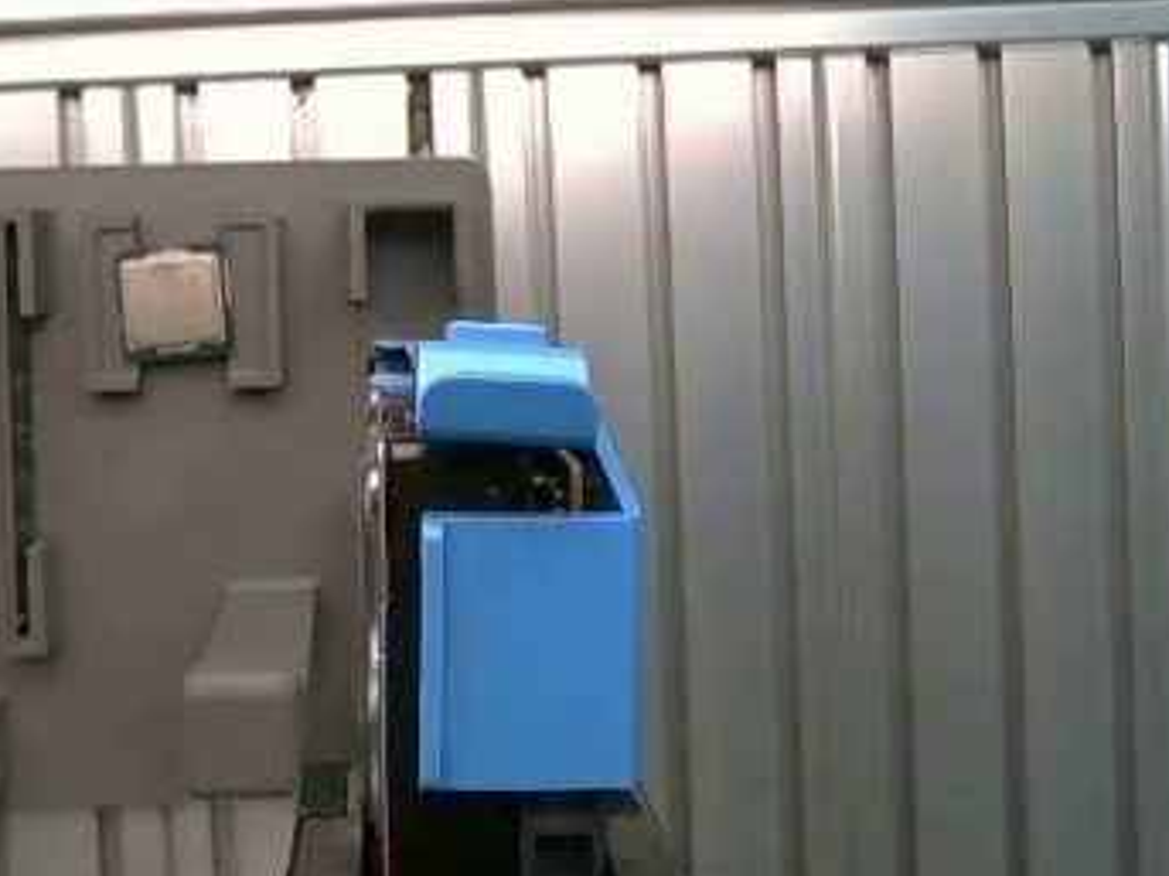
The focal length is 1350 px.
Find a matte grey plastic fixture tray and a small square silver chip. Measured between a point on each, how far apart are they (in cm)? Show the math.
Matte grey plastic fixture tray: at (168, 530), depth ~ 46.0 cm
Small square silver chip: at (168, 305), depth ~ 44.6 cm
Offset in the image plane ~ 7.7 cm
Depth offset = 46.0 - 44.6 = 1.4 cm
Straight-line distance = sqrt(offset in the image plane**2 + depth offset**2) = sqrt(7.7**2 + 1.4**2) = 7.8 cm
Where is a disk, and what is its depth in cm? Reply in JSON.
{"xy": [523, 598], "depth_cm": 11.9}
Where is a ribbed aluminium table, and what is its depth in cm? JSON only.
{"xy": [1017, 495], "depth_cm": 47.4}
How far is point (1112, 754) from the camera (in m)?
0.476
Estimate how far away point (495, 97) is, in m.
0.468
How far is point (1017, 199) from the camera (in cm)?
47.2
